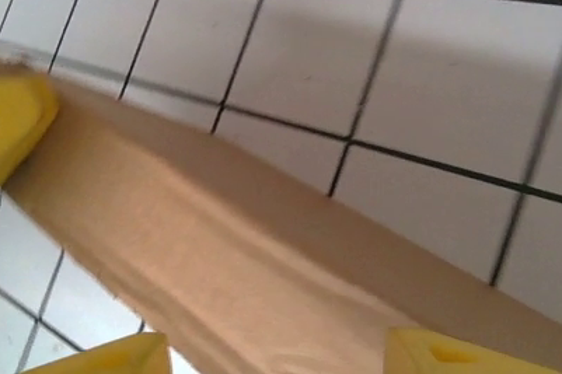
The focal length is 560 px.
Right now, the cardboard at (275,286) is 2.6 in from the gripper tips.
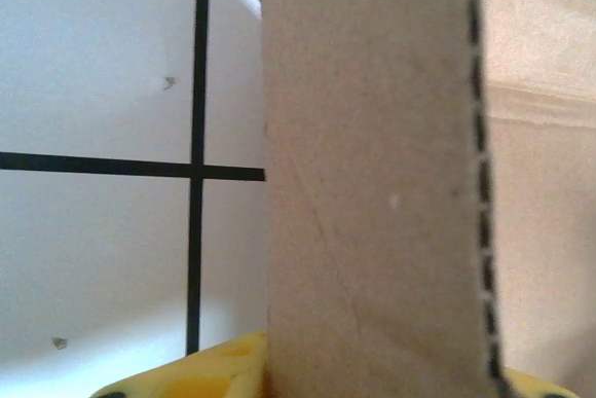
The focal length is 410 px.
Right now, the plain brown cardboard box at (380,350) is 1.6 in from the gripper tips.
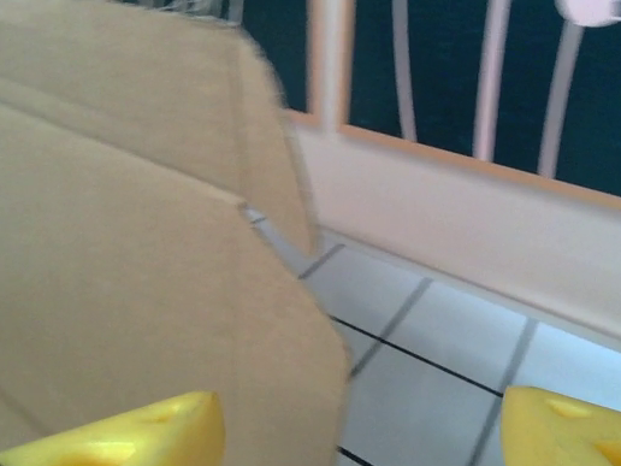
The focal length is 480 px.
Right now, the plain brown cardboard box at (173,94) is 3.8 in from the gripper tips.
